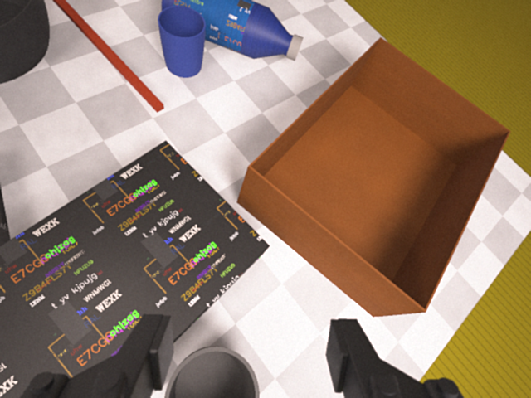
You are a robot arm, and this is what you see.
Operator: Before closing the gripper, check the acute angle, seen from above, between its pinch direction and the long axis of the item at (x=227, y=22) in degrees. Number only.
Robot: 16
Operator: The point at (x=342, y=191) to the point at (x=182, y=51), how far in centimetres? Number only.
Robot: 25
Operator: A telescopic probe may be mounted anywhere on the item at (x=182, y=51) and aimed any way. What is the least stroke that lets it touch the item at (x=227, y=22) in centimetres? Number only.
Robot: 1
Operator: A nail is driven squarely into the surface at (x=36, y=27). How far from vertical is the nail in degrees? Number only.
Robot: 85
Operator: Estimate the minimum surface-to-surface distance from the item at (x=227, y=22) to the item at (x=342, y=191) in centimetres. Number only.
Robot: 7
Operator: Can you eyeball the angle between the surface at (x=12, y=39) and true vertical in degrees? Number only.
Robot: 2
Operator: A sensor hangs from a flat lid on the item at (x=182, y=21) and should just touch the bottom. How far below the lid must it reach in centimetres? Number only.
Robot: 6
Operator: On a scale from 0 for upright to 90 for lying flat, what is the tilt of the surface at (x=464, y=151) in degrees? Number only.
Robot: 0
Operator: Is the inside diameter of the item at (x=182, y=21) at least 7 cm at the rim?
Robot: No
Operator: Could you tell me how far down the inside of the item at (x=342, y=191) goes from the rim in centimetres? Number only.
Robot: 8
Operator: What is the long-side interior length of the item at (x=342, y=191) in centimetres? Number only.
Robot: 25
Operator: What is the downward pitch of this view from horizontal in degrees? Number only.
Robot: 64
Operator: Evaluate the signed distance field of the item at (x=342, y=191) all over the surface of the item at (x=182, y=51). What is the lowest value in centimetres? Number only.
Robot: 15
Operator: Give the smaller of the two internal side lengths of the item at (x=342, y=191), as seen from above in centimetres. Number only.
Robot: 18
